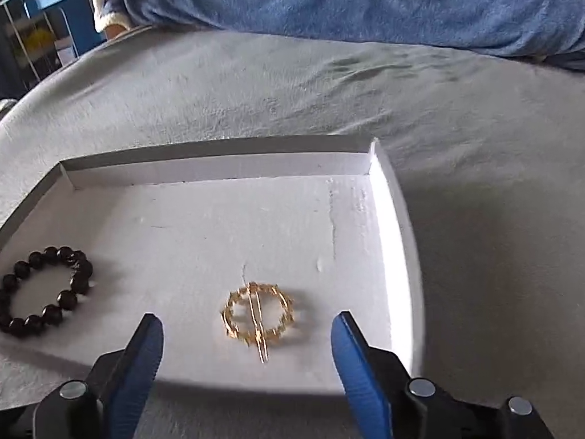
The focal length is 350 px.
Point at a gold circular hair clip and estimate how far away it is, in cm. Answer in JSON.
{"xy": [249, 294], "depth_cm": 19.8}
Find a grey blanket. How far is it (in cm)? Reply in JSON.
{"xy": [541, 199], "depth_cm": 22.1}
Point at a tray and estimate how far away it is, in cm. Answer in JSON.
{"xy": [173, 225], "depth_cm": 26.3}
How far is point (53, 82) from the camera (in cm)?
58.0
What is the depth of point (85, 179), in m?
0.316
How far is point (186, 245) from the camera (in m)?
0.245
